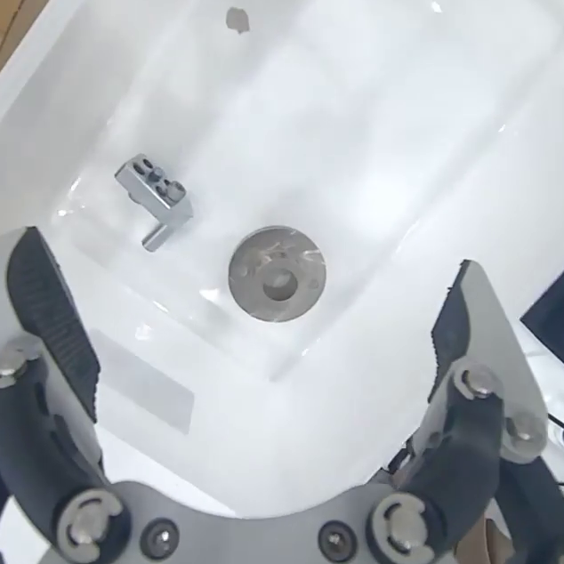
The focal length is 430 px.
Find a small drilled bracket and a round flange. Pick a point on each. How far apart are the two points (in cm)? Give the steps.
Small drilled bracket: pixel (155, 197), depth ≈ 22.1 cm
Round flange: pixel (278, 288), depth ≈ 24.1 cm
Difference across the image ≈ 8.3 cm
Depth difference = 24.1 - 22.1 = 2.0 cm
Total distance = √(difference across the image² + depth difference²) = √(8.3² + 2.0²) = 8.5 cm
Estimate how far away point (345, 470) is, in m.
0.18
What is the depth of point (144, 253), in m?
0.25
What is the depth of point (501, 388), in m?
0.08
